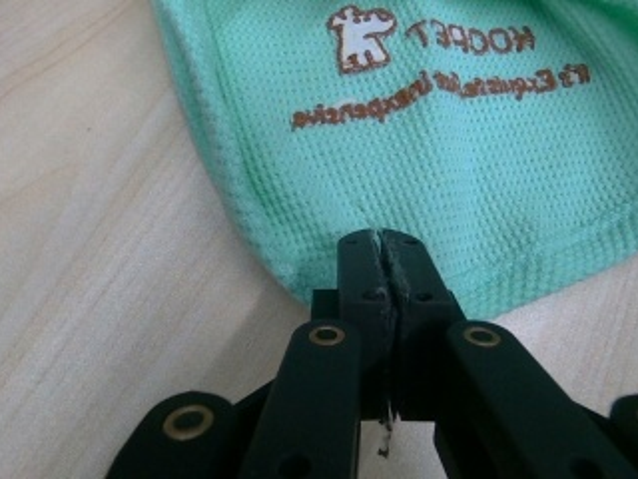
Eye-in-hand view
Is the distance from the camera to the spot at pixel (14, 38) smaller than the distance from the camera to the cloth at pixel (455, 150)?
No
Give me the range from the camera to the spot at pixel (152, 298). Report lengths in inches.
Roughly 4.4 in.
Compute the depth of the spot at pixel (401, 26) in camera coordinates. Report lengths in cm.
12.5 cm from the camera.
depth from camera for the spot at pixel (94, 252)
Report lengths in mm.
The camera is 114 mm from the spot at pixel (94, 252).
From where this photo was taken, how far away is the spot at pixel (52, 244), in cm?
Roughly 11.4 cm from the viewpoint.
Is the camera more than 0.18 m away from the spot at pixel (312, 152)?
No
